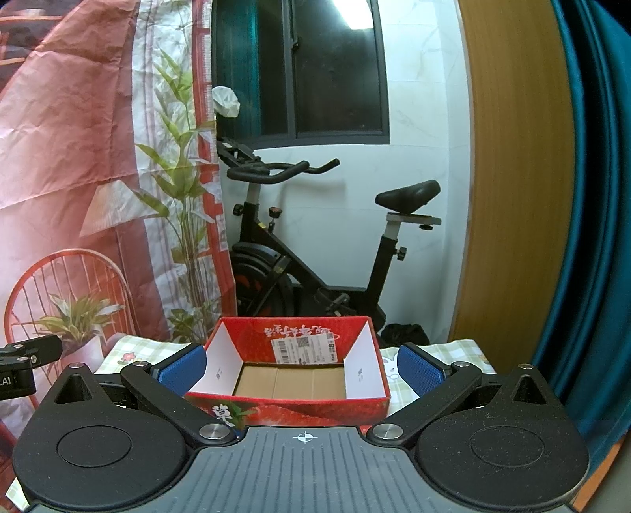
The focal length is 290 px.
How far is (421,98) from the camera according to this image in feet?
3.42

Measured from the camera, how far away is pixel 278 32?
4.055 feet

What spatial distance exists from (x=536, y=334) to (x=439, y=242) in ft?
2.26

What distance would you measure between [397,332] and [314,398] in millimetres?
1011

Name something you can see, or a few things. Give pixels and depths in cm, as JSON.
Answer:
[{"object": "empty red box", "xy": [292, 371], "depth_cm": 61.7}]

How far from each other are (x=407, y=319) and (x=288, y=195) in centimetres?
87.6

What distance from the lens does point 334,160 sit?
119.9cm

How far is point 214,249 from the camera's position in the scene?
111.1 cm

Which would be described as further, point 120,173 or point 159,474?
point 120,173

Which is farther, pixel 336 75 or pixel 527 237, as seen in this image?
pixel 336 75

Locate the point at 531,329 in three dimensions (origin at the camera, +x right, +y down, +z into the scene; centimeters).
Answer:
(66.5, 15.4, 65.3)

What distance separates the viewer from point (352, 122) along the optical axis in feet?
4.33

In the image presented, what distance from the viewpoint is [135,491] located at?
0.03 meters

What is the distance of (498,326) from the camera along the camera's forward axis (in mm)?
695

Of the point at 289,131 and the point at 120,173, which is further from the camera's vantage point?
the point at 289,131

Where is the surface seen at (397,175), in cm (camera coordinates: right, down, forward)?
(42.8, -45.4, 122.4)

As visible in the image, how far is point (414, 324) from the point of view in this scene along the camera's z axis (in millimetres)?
1447

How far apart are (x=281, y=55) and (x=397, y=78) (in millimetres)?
688
